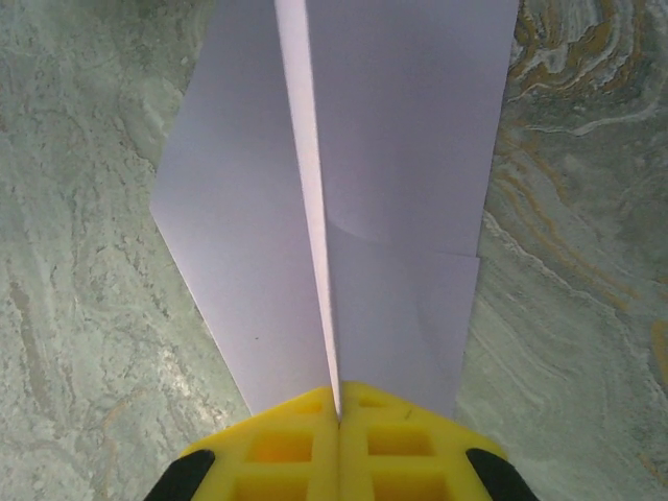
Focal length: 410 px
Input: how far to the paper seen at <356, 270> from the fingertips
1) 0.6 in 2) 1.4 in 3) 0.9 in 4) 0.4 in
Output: 2
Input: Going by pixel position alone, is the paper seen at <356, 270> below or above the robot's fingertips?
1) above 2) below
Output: 1
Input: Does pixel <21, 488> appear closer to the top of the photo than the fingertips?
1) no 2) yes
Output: 1
